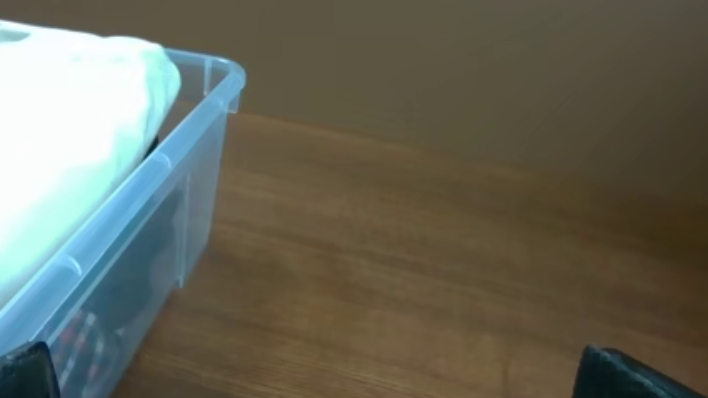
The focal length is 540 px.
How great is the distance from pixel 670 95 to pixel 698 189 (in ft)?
0.393

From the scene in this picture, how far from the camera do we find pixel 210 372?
1.020ft

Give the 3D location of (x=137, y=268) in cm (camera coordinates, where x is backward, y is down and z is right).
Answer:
(-26.2, 3.4, -10.6)

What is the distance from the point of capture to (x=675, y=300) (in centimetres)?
45.2

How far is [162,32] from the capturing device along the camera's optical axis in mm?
609

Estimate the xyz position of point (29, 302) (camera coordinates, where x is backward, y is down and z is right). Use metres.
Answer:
(-0.148, 0.029, -0.091)

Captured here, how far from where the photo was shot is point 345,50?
587mm

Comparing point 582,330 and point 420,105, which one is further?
point 420,105

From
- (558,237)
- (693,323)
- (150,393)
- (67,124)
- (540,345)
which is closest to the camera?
(67,124)

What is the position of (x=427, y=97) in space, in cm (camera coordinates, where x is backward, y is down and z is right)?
(-60.1, -11.3, 8.1)

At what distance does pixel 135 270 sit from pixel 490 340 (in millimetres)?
237

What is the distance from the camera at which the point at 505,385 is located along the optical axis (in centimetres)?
34.2

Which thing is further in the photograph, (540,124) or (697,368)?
(540,124)

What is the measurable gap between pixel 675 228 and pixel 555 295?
0.705 ft

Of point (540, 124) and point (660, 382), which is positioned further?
point (540, 124)

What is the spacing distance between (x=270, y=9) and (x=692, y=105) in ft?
1.483

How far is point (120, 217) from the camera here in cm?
19.6

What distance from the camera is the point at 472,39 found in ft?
1.842

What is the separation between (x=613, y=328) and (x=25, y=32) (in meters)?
0.445

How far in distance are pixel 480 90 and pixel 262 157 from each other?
24.6cm

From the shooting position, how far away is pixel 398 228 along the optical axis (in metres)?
0.474

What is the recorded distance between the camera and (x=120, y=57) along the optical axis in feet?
0.999

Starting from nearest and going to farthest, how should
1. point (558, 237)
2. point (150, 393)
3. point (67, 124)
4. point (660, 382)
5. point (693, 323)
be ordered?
point (660, 382), point (67, 124), point (150, 393), point (693, 323), point (558, 237)
